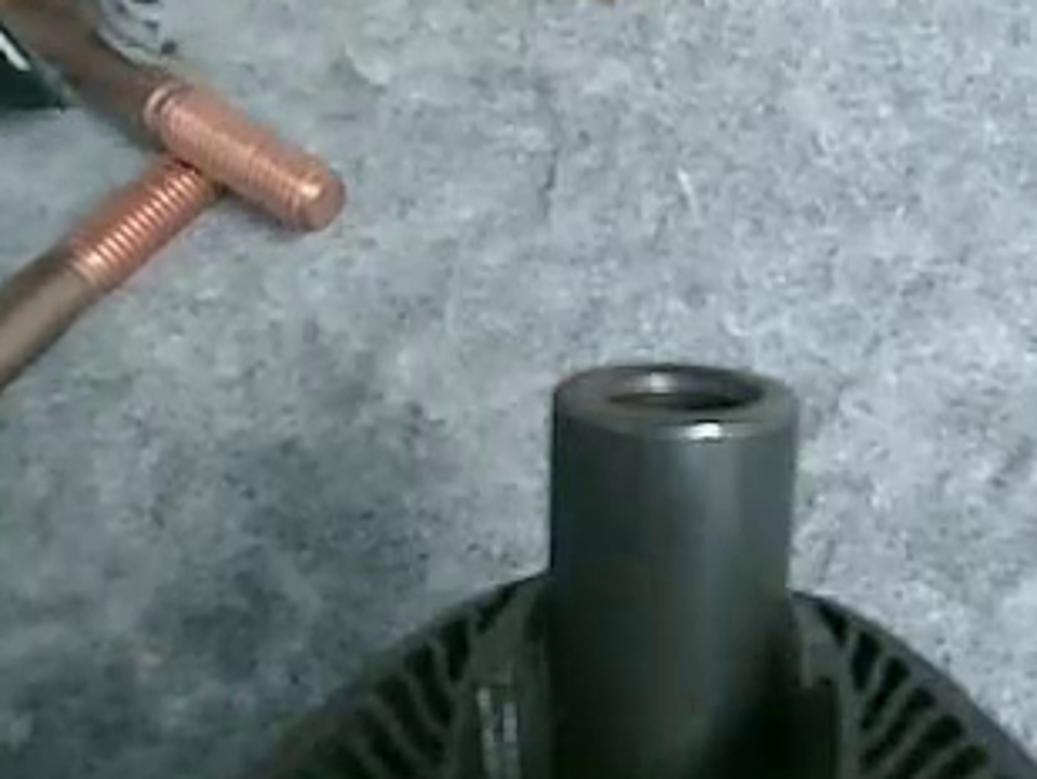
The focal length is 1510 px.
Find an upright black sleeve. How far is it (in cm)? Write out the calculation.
Position in the image: (672, 542)
Opposite edges: (550, 616), (788, 619)
Apparent size = √((788 − 550)² + (619 − 616)²) = 238 px
Physical size ≈ 1.8 cm
Distance from the camera = focal length × physical size ÷ apparent size = 1510 × 1.8 ÷ 238 = 11.4 cm
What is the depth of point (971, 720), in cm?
10.7
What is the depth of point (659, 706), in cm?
11.3
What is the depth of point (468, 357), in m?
0.21
